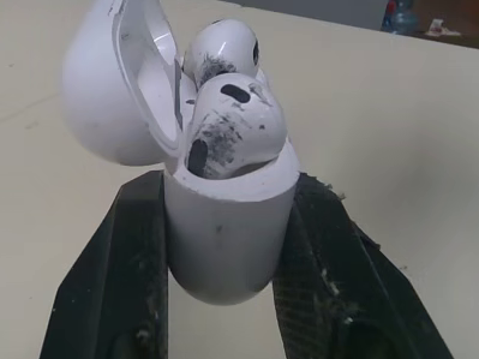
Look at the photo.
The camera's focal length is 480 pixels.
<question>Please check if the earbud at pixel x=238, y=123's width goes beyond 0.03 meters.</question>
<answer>no</answer>
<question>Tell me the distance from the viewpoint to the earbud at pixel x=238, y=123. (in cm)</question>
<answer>approx. 6.5 centimeters</answer>
